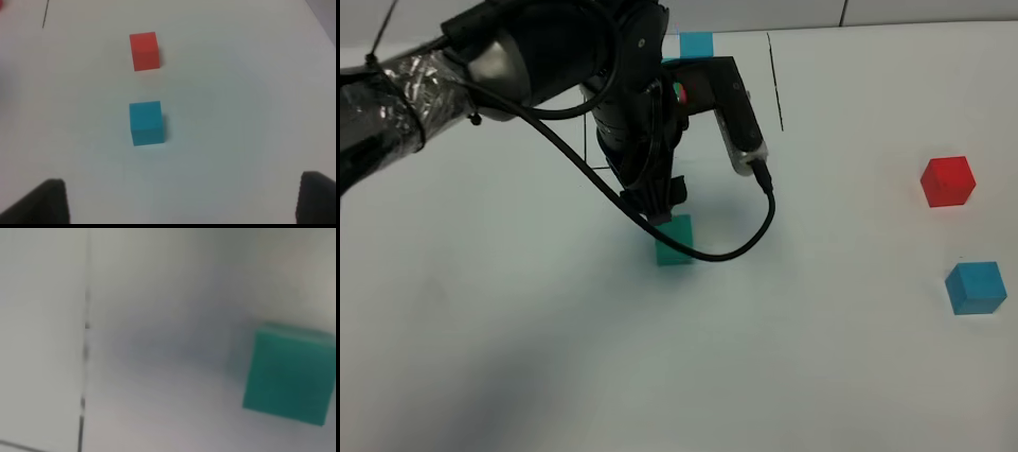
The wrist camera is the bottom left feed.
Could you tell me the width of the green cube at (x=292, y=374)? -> The true width of the green cube at (x=292, y=374) is 39 mm.
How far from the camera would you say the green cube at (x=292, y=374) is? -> Looking through the camera, the green cube at (x=292, y=374) is about 190 mm away.
